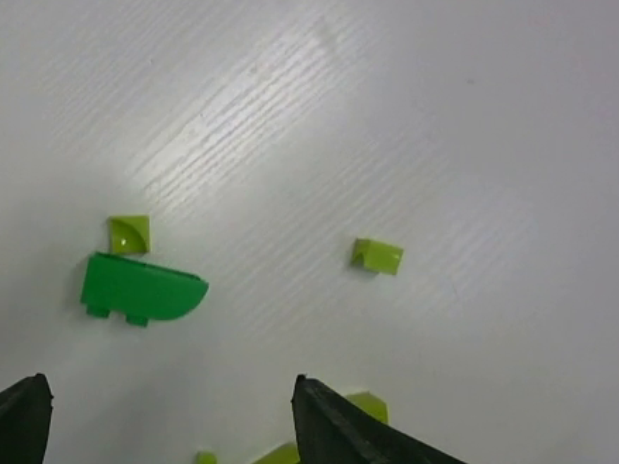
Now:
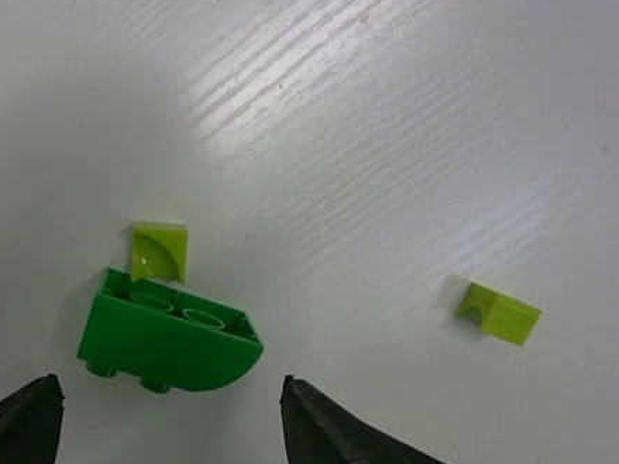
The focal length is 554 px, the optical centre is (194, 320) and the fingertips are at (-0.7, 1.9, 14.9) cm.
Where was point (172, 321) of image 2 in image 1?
[146, 271]
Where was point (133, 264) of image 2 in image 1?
[113, 243]
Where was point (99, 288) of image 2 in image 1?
[91, 256]
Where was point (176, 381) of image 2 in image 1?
[153, 314]
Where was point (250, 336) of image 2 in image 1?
[200, 280]
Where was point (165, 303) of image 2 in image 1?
[138, 265]
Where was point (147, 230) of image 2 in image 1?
[120, 217]
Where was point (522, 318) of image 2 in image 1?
[391, 255]
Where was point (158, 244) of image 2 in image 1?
[129, 226]
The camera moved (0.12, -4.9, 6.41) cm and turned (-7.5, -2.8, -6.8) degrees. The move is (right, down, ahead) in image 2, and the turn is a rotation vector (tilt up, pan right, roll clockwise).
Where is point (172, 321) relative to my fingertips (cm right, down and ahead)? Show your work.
Same point in image 1: (146, 271)
Lens distortion: small
Corrected for the turn = (146, 271) rotated by (7.5, 2.8, 6.8) degrees = (183, 193)
Disparity in y = 193 − 321 = -128 px
Pixels from centre = 193 − 320 = -127 px
Depth = (focal length × move down − pixels from centre × move ahead) ÷ disparity = (554 × (-4.9) − (-127) × 6.41) ÷ (-128) = (-2714.6 − (-814.07)) ÷ (-128) = -1900.53 ÷ (-128) = 14.8 cm
Right of the camera = (x − centre x) × depth ÷ focal length = (172 − 194) × 14.8 ÷ 554 = -0.6 cm
Down from the camera = (y − centre y) × depth ÷ focal length = (321 − 320) × 14.8 ÷ 554 = 0.0 cm
From the fingertips = (right, down, depth) − fingertips = (-0.6, 0.0, 14.8) − (-0.7, 1.9, 14.9) = (0.1, -1.9, -0.1) cm
Between the fingers? maybe
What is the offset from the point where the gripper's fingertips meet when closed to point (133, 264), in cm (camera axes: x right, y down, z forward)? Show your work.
Same point in image 1: (113, 243)
Lens distortion: small
Corrected for the turn = (113, 243) rotated by (7.5, 2.8, 6.8) degrees = (153, 160)
Disparity in y = 160 − 264 = -104 px
Pixels from centre = 160 − 320 = -160 px
Depth = (focal length × move down − pixels from centre × move ahead) ÷ disparity = (554 × (-4.9) − (-160) × 6.41) ÷ (-104) = (-2714.6 − (-1025.6)) ÷ (-104) = -1689 ÷ (-104) = 16.2 cm
Right of the camera = (x − centre x) × depth ÷ focal length = (133 − 194) × 16.2 ÷ 554 = -1.8 cm
Down from the camera = (y − centre y) × depth ÷ focal length = (264 − 320) × 16.2 ÷ 554 = -1.6 cm
From the fingertips = (right, down, depth) − fingertips = (-1.8, -1.6, 16.2) − (-0.7, 1.9, 14.9) = (-1.1, -3.5, 1.3) cm
Between the fingers? no
